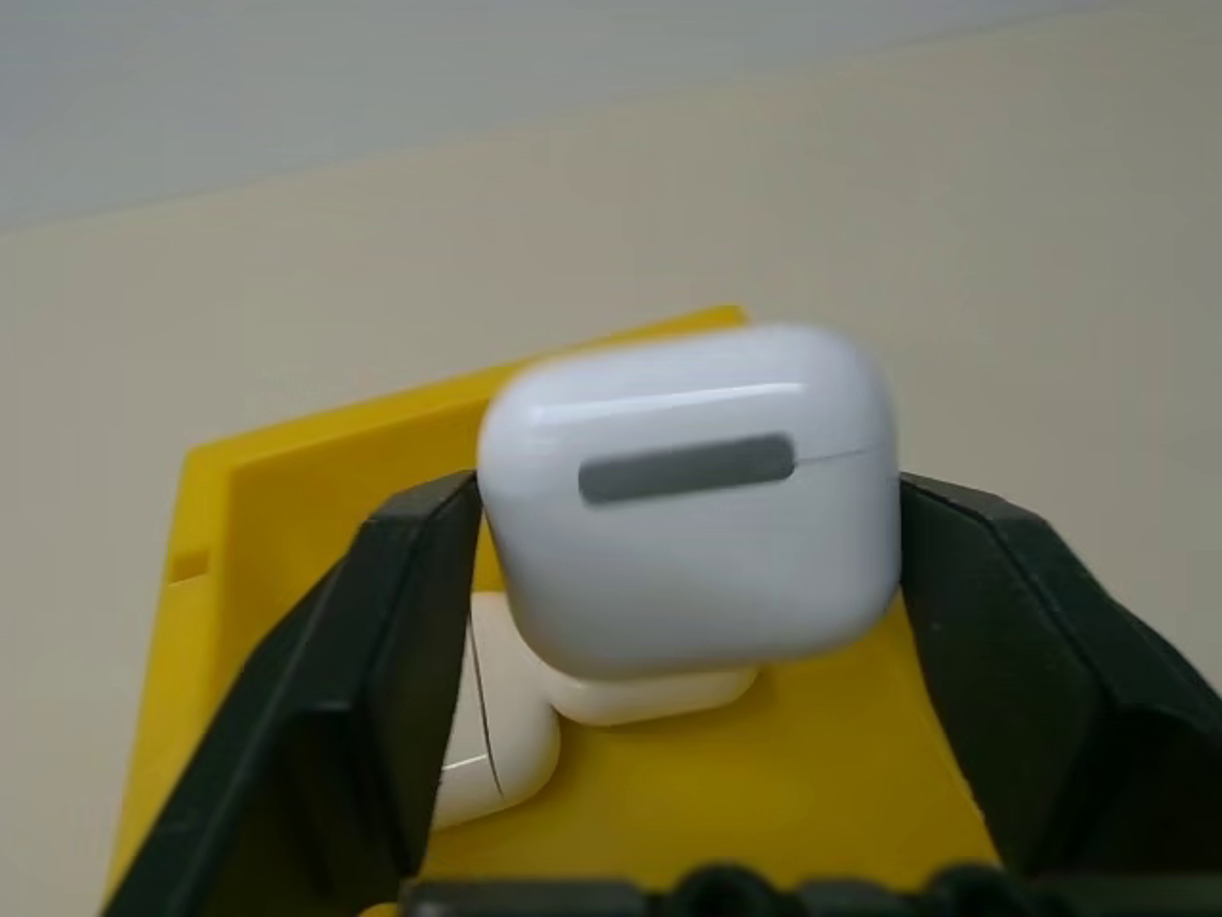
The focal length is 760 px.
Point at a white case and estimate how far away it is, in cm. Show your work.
Location: (692, 499)
Edges: (502, 564), (897, 465)
Size in pixels = √((897 − 502)² + (564 − 465)²) = 407 px
Physical size ≈ 4.7 cm
Distance = focal length × physical size / size in pixels = 760 × 4.7 / 407 = 8.8 cm
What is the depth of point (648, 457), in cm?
8.5
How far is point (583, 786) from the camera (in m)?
0.163
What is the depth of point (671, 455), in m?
0.085
